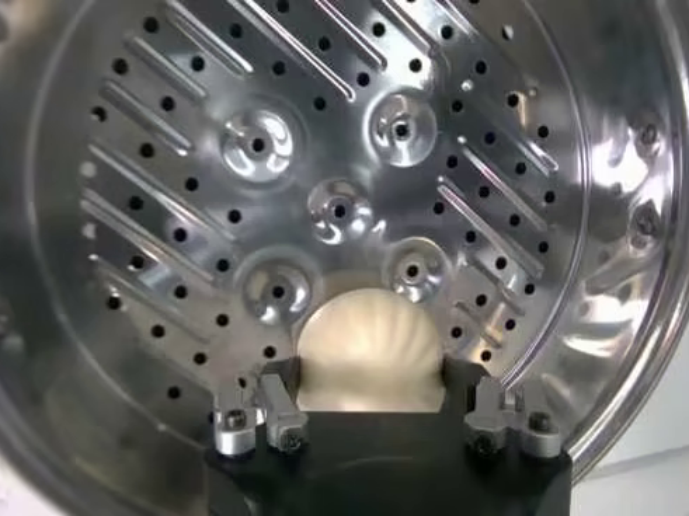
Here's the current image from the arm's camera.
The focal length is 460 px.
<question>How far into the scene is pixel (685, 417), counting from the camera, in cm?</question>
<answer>Roughly 47.8 cm from the viewpoint.</answer>
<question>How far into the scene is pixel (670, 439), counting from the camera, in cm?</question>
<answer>Roughly 47.9 cm from the viewpoint.</answer>
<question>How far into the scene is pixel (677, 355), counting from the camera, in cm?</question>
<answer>Roughly 46.2 cm from the viewpoint.</answer>
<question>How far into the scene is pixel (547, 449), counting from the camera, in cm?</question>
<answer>Roughly 14.2 cm from the viewpoint.</answer>
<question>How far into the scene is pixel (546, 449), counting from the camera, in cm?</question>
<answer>Roughly 14.2 cm from the viewpoint.</answer>
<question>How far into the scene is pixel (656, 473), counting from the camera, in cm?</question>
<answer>Roughly 44.9 cm from the viewpoint.</answer>
